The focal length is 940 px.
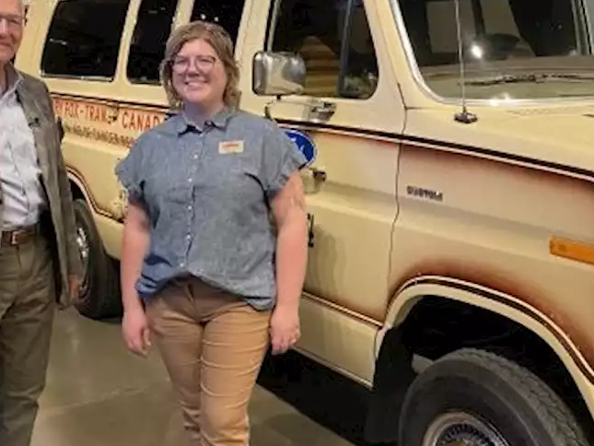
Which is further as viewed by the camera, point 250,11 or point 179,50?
point 250,11

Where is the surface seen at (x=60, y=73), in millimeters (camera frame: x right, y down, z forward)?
(-1518, -964, 6140)

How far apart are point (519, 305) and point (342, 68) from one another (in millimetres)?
1232

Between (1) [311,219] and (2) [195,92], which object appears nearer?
(2) [195,92]

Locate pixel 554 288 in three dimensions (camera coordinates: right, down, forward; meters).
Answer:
(0.73, 0.19, 2.63)

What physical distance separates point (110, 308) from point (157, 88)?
2.11m

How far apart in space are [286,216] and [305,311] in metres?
0.78

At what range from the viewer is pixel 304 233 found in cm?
310

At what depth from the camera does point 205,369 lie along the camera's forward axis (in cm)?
311

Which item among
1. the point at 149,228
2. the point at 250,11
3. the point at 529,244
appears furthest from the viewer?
the point at 250,11

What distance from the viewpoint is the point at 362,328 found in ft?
11.2

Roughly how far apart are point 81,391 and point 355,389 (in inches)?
57.0

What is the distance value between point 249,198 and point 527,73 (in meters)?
1.12

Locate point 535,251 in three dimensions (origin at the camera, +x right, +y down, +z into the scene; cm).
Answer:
(69, 8, 269)

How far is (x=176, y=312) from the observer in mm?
3110

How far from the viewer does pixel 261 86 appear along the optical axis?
3352 millimetres

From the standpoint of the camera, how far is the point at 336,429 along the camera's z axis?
450 centimetres

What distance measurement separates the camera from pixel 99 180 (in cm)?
549

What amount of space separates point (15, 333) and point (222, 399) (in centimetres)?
73

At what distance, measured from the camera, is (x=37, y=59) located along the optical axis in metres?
6.46

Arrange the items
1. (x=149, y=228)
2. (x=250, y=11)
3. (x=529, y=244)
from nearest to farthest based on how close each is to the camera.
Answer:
(x=529, y=244), (x=149, y=228), (x=250, y=11)

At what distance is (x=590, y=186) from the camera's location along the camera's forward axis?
2.49 meters

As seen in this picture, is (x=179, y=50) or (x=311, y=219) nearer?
(x=179, y=50)
